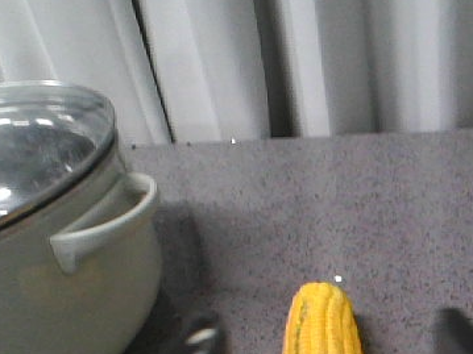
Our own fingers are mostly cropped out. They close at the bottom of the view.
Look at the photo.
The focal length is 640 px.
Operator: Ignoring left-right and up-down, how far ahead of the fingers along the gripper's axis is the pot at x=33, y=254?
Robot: About 20.6 cm.
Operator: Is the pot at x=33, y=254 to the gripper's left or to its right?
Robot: Left.
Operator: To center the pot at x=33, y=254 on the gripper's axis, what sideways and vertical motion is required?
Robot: 15.2 cm to the left / 8.5 cm down.
